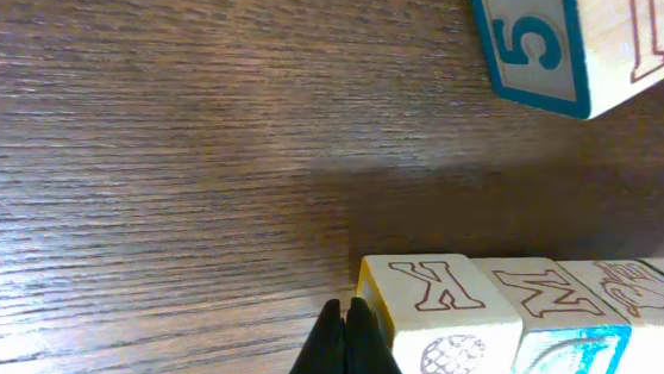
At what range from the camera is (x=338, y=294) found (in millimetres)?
109

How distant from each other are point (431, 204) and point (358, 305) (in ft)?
0.117

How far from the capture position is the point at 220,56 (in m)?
0.080

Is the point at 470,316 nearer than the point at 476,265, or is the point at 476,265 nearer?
the point at 470,316

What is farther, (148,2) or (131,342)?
(131,342)

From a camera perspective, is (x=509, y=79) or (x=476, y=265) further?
(x=476, y=265)

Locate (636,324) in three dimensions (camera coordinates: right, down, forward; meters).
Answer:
(0.074, 0.033, 0.090)

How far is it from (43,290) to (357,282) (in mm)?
75

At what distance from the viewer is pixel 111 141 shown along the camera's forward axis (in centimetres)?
8.1

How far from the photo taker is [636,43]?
0.066 meters

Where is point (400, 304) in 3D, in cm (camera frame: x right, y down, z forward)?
(1.5, 2.6, 8.6)

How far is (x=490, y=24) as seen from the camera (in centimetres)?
8.4

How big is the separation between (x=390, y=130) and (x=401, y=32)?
0.89 inches

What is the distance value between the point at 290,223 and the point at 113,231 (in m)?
0.040

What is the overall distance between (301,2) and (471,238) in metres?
0.079

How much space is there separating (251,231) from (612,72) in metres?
0.083

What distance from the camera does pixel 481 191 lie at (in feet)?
0.353

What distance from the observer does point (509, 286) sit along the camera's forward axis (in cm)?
9.9

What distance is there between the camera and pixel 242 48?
3.16 inches

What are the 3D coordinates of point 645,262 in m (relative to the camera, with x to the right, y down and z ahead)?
(0.102, 0.025, 0.120)

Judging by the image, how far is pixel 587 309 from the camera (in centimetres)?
9.3
